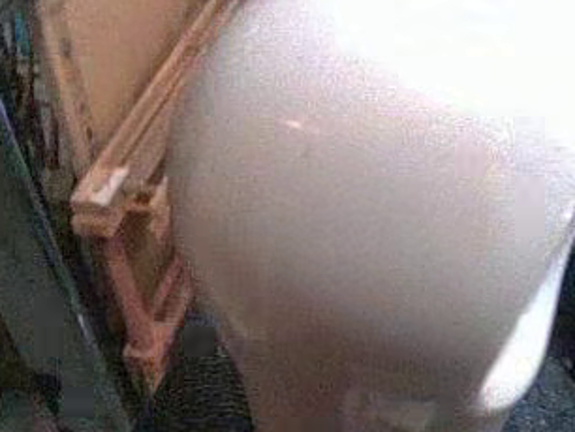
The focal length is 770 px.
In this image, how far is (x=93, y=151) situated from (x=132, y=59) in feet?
0.439

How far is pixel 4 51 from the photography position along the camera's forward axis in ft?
1.879

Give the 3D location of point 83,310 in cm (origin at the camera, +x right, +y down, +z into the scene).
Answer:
(-18.9, 8.9, 70.9)

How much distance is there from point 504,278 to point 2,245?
0.643 meters

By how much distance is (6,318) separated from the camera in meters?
0.708

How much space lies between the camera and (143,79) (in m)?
0.861

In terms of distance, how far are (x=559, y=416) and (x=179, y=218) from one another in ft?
0.121

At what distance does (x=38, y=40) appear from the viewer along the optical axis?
0.651 meters

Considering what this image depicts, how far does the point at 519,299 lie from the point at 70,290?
2.197ft

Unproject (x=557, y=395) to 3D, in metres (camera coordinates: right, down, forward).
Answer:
(0.024, 0.016, 0.068)

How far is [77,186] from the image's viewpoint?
69.1 centimetres

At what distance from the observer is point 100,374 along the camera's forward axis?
0.758m

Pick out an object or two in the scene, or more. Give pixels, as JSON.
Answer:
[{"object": "broom handle", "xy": [397, 246]}]

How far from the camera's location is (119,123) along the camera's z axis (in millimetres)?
805

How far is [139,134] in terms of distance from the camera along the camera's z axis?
0.738 metres
